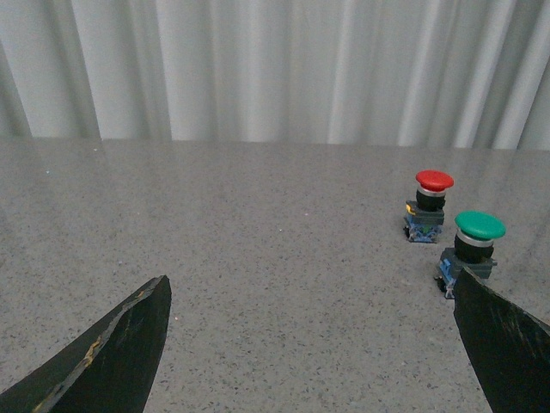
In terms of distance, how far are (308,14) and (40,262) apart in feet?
1.828

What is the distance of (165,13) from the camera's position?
0.590 meters

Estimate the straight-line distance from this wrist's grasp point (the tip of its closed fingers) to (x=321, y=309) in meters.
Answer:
0.205

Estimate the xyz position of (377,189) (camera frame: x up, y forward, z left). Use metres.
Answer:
(0.032, 0.507, -0.152)

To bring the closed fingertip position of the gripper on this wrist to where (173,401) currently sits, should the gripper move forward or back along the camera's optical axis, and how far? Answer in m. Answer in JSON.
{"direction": "forward", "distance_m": 0.119}

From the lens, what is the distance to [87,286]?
31.4cm

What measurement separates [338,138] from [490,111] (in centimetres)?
30.0

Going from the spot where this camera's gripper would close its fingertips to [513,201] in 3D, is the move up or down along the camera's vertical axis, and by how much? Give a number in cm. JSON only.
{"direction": "up", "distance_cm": 3.5}

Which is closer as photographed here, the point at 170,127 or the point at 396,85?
the point at 396,85

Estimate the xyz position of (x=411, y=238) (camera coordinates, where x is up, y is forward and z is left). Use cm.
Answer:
(-3.1, 38.5, -15.4)

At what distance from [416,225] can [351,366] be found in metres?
0.190

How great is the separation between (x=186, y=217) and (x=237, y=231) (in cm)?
7.5

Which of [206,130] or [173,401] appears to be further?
[206,130]

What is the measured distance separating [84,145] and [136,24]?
247mm

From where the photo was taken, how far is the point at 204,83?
0.664 metres

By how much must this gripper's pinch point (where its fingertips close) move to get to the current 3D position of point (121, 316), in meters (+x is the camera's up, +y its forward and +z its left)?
(-0.002, -0.025, 0.043)

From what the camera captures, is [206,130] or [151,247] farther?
[206,130]

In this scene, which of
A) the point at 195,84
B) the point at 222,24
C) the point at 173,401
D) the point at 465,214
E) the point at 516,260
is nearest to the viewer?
the point at 173,401

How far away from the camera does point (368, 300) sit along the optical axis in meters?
0.305

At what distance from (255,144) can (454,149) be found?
1.302 ft

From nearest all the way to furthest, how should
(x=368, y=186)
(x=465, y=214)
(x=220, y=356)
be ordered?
(x=220, y=356)
(x=465, y=214)
(x=368, y=186)

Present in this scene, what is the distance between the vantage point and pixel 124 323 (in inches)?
2.96

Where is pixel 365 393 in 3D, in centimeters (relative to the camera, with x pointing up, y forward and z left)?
(-12.2, 22.8, -6.1)

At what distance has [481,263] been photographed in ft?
0.941

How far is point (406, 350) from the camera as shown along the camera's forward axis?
25.9 centimetres

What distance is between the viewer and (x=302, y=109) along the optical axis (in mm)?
678

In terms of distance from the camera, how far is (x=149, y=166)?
0.574m
